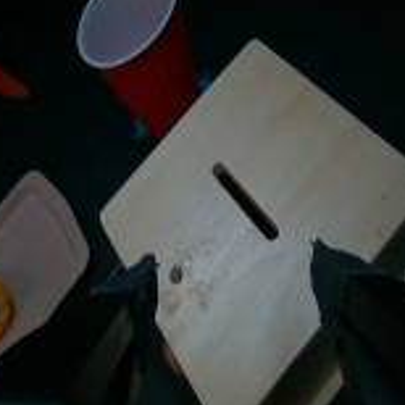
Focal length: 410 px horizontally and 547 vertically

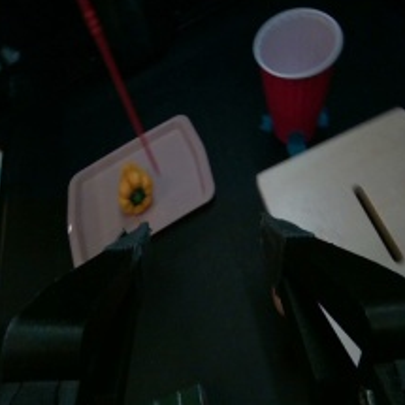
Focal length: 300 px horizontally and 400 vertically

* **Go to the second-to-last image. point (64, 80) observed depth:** 56.7 centimeters
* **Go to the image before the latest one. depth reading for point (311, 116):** 24.8 centimeters
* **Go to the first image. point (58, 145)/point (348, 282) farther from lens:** point (58, 145)
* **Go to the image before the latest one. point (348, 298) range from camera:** 11.4 centimeters
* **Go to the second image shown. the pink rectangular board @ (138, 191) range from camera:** 41.5 centimeters
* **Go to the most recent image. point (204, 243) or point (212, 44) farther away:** point (212, 44)
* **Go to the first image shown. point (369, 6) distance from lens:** 42.5 centimeters
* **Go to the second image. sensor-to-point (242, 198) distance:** 41.3 centimeters
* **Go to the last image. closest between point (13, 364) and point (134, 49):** point (13, 364)
